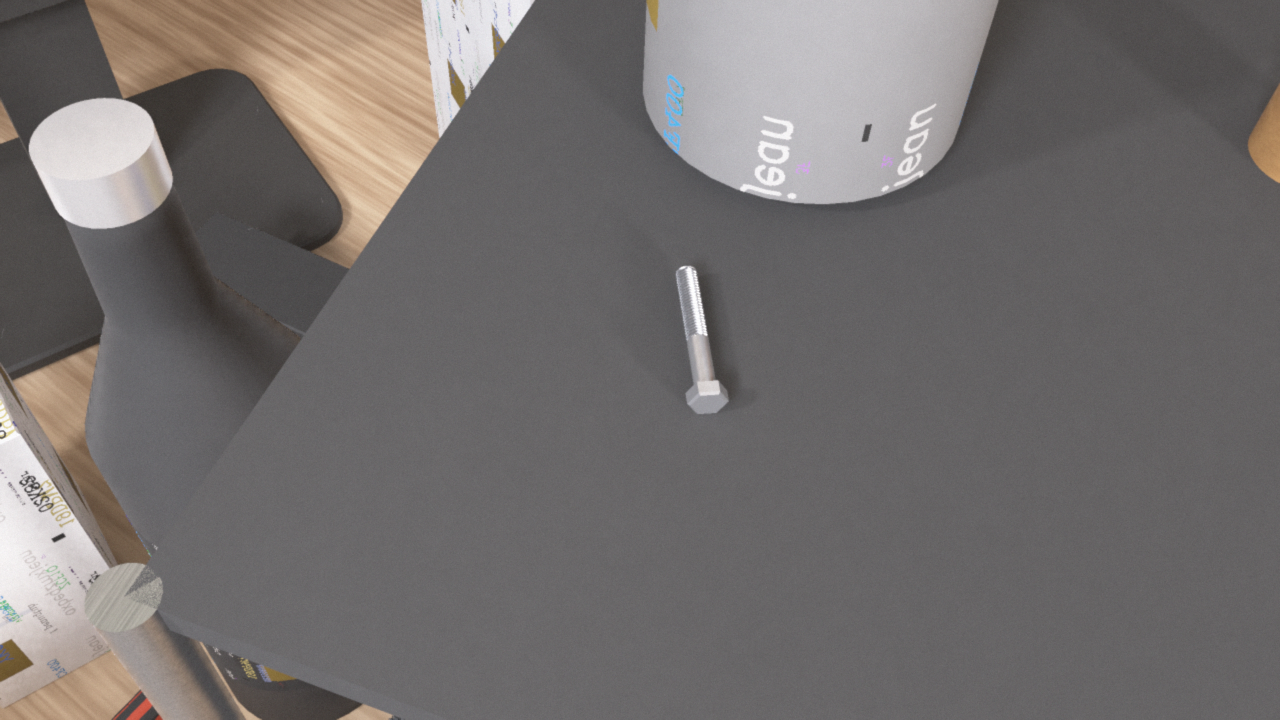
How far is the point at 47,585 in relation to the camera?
48.5cm

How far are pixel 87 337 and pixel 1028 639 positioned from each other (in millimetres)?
544

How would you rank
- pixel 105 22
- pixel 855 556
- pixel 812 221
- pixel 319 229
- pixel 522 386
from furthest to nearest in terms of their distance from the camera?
pixel 105 22, pixel 319 229, pixel 812 221, pixel 522 386, pixel 855 556

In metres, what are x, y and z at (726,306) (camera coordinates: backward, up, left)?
(-0.282, 0.012, -0.020)

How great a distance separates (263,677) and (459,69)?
1.031 ft

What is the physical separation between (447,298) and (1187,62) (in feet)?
0.714

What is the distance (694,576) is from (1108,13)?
22.1cm

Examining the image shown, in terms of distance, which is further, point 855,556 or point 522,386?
point 522,386

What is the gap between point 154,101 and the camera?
744 millimetres

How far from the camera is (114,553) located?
1.868 ft

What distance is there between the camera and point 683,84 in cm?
28.6

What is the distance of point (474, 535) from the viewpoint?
0.244 meters

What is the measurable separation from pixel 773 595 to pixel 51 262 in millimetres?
557

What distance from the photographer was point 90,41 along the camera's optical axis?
2.040 ft

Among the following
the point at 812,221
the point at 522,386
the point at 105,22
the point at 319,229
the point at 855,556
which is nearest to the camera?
the point at 855,556

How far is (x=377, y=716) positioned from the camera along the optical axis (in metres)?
0.526

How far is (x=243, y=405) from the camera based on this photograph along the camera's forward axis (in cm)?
36.7

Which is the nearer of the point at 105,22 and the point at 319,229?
the point at 319,229

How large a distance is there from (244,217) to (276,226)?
2.0cm

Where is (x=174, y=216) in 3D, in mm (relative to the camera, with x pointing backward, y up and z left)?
(-325, 38, 124)

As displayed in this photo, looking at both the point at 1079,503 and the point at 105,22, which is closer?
the point at 1079,503

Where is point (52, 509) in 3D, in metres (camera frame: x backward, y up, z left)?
(-0.457, -0.056, 0.220)

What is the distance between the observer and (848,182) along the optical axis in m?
0.290
